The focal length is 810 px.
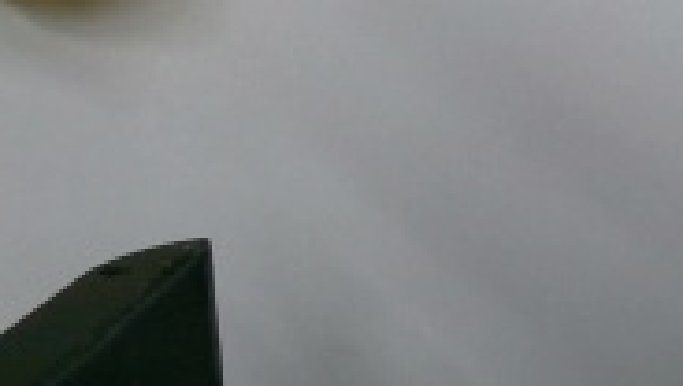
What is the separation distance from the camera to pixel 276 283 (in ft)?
0.448

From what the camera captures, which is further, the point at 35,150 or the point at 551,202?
the point at 35,150

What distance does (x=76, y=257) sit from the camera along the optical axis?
0.146 metres

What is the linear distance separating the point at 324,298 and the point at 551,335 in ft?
0.121

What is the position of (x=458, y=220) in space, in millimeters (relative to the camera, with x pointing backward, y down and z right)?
(-135, 5, 20)

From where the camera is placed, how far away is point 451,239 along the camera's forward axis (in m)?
0.134

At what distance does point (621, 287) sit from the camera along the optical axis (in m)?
0.123

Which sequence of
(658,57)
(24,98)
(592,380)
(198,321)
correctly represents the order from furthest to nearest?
(24,98)
(658,57)
(592,380)
(198,321)

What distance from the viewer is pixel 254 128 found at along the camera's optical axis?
15.1 cm

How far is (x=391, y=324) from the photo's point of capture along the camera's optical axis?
0.424 feet

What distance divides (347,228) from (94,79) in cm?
5.9

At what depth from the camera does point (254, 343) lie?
0.133 m

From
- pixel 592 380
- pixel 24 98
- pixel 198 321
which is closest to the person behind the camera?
pixel 198 321

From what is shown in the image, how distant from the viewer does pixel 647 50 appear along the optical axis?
14.2 centimetres

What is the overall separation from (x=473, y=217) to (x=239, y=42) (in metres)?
0.058

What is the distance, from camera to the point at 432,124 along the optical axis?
144mm

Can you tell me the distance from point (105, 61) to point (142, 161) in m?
0.024

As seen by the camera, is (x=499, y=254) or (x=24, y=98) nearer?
(x=499, y=254)

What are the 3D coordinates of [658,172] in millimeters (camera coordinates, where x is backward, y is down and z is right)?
(-131, -4, 54)

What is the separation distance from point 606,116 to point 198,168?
0.238 ft

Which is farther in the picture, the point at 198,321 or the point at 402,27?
the point at 402,27

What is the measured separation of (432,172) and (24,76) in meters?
0.081

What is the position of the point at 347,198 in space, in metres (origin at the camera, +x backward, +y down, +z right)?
(-0.141, 0.001, 0.002)
